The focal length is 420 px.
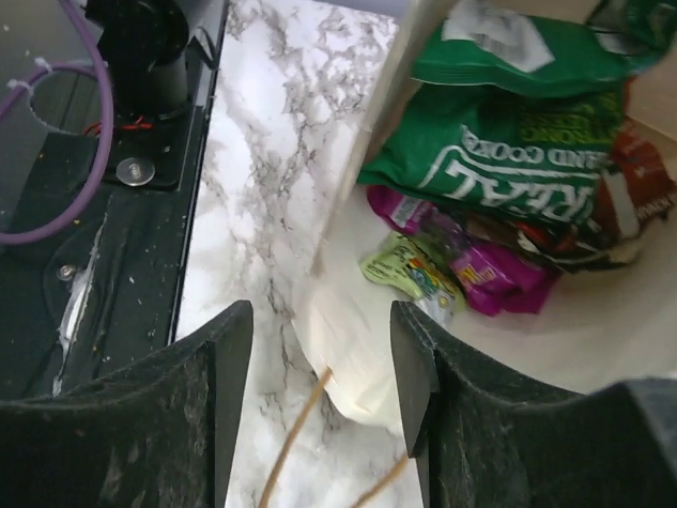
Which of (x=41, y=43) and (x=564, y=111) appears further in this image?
(x=41, y=43)

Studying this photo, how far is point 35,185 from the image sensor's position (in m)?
0.330

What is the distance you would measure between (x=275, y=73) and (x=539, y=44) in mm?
277

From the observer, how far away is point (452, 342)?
10.2cm

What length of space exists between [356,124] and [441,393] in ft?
1.325

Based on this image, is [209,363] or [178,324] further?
[178,324]

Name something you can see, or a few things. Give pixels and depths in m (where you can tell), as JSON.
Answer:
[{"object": "brown bag", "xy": [639, 189]}, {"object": "small green candy pack", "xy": [408, 271]}, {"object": "black base rail", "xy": [114, 244], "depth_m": 0.320}, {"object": "purple bag", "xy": [489, 271], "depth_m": 0.313}]

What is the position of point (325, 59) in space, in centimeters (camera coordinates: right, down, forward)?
(-1.5, -23.0, 49.6)

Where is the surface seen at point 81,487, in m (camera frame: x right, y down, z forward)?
(-0.033, 0.030, 0.054)

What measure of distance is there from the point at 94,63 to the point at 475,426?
0.336 meters

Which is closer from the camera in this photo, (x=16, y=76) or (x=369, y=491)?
(x=369, y=491)

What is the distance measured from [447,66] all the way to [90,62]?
341 millimetres

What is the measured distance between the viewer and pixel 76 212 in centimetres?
27.3

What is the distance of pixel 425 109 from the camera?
0.306 metres

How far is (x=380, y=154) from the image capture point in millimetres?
321

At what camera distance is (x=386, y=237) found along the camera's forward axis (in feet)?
1.183

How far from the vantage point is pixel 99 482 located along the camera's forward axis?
0.188 feet

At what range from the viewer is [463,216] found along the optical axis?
1.095 feet
